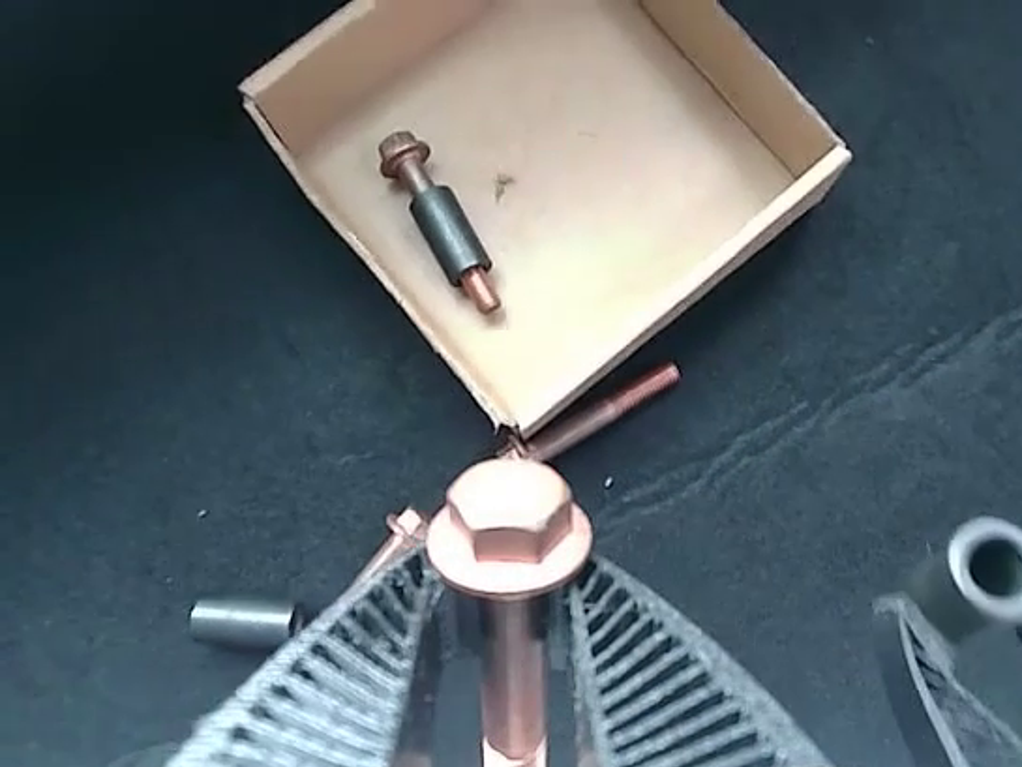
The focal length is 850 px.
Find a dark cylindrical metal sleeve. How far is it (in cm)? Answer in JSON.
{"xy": [435, 207], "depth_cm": 31.1}
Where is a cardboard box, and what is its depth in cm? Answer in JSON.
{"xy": [623, 149], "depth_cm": 32.5}
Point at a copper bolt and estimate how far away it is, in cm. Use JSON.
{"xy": [511, 535], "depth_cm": 11.5}
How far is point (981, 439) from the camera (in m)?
0.33
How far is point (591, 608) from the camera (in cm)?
11.4
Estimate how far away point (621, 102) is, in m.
0.33
